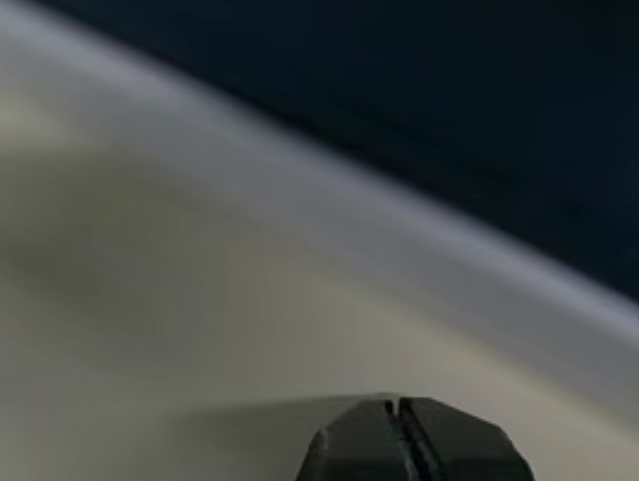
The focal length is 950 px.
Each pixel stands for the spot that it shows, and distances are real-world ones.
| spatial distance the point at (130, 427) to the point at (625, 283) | 6 cm. |
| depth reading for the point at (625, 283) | 10 cm. |
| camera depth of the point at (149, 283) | 12 cm. |
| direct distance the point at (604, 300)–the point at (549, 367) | 1 cm. |
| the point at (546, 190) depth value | 10 cm. |
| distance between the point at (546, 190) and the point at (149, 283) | 5 cm. |
